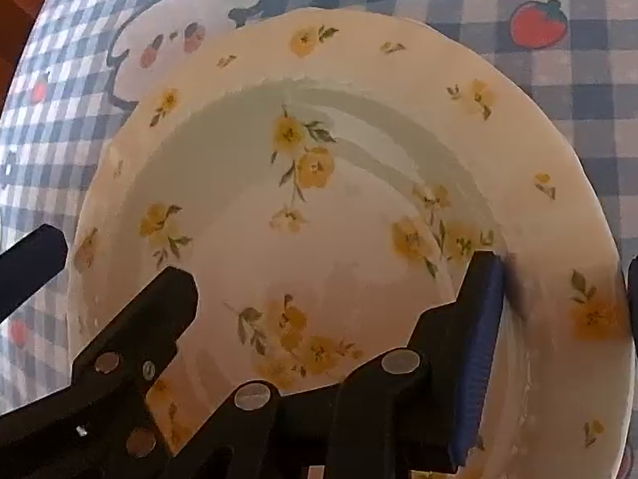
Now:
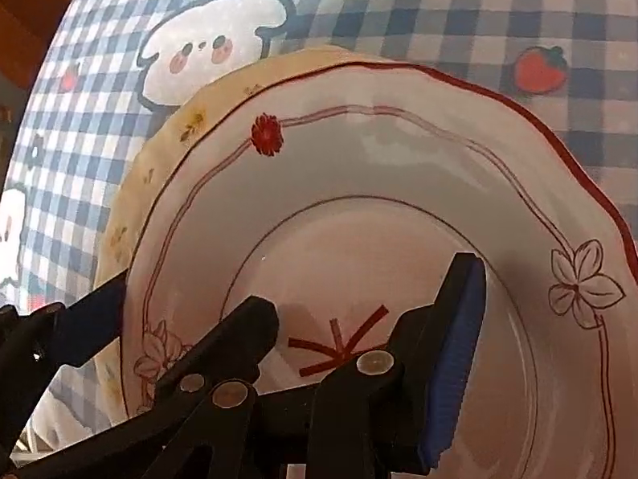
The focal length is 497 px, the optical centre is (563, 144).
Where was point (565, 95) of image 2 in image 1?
[566, 47]
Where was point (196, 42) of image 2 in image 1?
[167, 34]
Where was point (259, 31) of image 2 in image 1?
[232, 14]
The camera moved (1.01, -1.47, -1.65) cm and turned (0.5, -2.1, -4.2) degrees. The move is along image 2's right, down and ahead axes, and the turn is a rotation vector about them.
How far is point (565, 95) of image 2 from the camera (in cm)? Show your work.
Match in image 1: (566, 47)
Lens distortion: small
With the camera's turn undone = (566, 47) rotated by (-0.5, 2.1, 4.2) degrees = (591, 53)
Disparity in y = 53 - 95 = -42 px
Pixels from centre = 53 - 144 = -91 px
Depth = (focal length * move down - pixels from centre * move ahead) / disparity = (497 * (-1.47) - (-91) * (-1.65)) / (-42) = (-730.59 - 150.15) / (-42) = -880.74 / (-42) = 21.0 cm
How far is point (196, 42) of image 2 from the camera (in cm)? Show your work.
Match in image 1: (167, 34)
Lens distortion: too large to triangulate
Estimated depth ~ 22.3 cm
